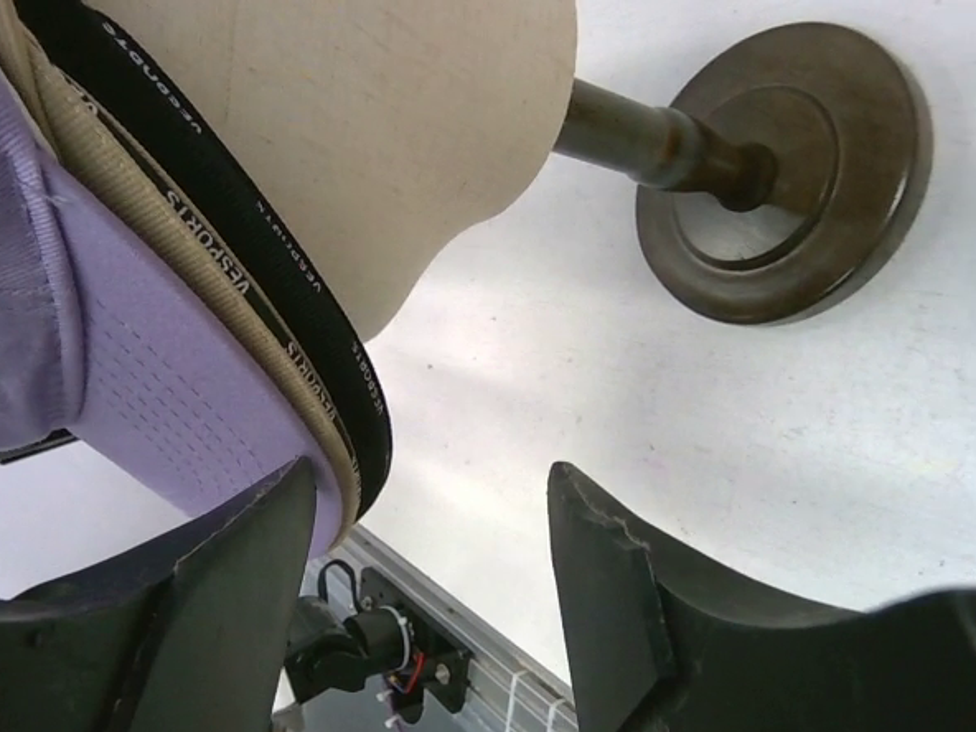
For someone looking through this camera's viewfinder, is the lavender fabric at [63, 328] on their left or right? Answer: left
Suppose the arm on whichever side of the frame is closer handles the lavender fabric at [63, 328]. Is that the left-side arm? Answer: yes
